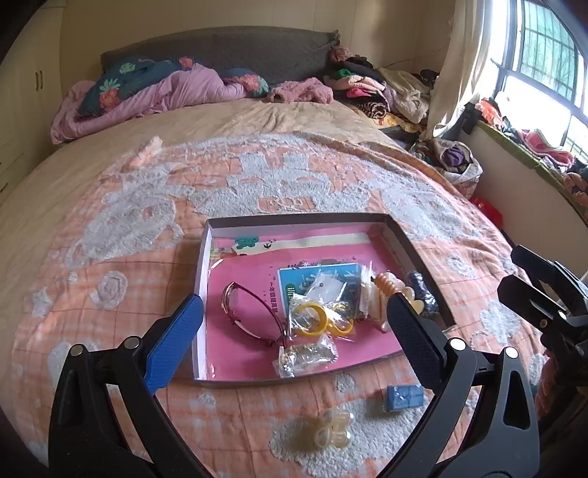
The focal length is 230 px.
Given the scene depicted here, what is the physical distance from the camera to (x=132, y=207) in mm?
370

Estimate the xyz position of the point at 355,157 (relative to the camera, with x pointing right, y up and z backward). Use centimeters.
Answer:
(18.7, 23.0, -63.7)

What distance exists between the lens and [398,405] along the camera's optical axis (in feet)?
0.546

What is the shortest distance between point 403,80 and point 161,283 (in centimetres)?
199.3

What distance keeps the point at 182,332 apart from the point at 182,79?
56.04 inches

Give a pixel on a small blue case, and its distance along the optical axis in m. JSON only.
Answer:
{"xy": [402, 392], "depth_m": 0.176}

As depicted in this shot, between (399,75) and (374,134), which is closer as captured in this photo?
(374,134)

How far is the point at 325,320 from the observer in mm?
230

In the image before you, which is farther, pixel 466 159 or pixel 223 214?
pixel 466 159

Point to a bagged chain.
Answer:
[305, 355]

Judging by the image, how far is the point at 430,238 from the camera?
1.270ft

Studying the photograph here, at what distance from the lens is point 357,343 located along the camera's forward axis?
234 millimetres

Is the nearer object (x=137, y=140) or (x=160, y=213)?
(x=160, y=213)

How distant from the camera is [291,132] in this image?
2.345 feet

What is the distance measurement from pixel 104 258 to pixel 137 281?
9.0cm

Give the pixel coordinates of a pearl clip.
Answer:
(332,428)

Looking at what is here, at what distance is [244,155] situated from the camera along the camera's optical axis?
56.6 centimetres

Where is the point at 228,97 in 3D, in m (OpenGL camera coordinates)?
(-0.391, 0.819, -1.145)

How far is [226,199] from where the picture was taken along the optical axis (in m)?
0.411

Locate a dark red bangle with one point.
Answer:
[250,313]

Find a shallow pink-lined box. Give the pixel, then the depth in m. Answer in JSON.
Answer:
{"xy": [204, 257], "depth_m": 0.282}

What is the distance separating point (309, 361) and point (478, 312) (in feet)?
0.965
